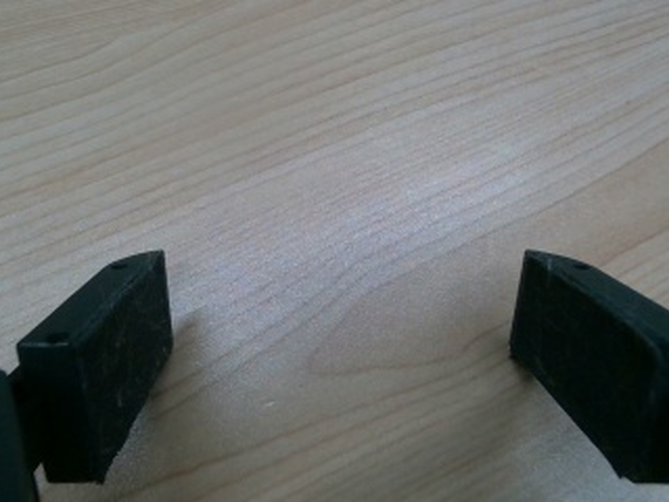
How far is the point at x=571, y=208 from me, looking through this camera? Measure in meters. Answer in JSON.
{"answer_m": 0.127}

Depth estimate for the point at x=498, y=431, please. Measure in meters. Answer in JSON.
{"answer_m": 0.098}

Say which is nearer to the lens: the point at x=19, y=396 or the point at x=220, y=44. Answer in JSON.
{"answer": "point at x=19, y=396"}

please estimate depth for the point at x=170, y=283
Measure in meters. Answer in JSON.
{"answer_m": 0.109}

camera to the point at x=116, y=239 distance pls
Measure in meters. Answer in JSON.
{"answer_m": 0.114}

